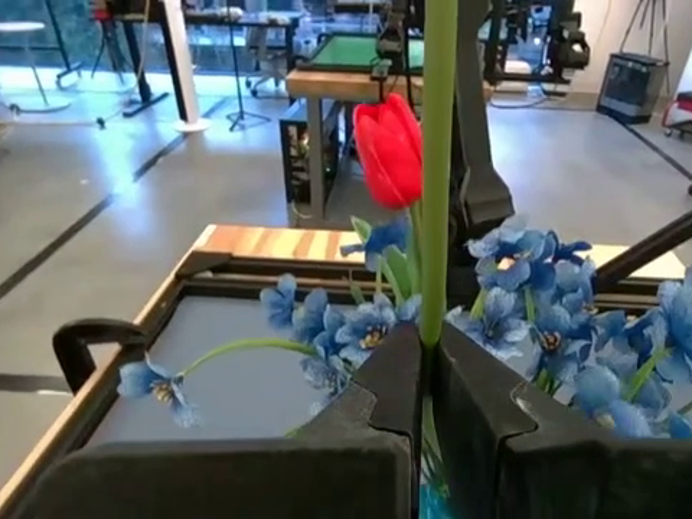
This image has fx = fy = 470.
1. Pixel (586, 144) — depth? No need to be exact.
12 ft
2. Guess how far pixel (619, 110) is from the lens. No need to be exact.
14 ft
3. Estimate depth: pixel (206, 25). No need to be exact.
13 ft
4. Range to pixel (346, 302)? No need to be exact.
2 ft
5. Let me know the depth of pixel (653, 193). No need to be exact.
10 ft
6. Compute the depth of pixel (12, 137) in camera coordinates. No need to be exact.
12 ft
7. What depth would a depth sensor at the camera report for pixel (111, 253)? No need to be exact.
7 ft
